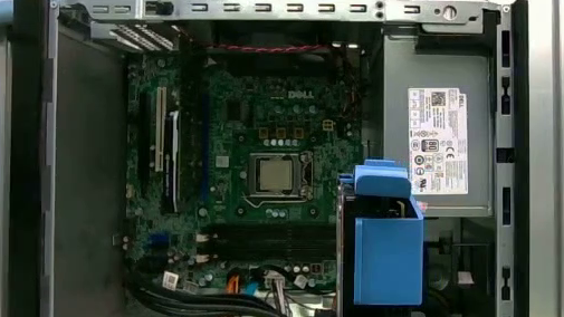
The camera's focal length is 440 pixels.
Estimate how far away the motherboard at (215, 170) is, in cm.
45.5
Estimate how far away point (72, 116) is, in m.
0.364
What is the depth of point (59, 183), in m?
0.345
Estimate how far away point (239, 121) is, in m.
0.456
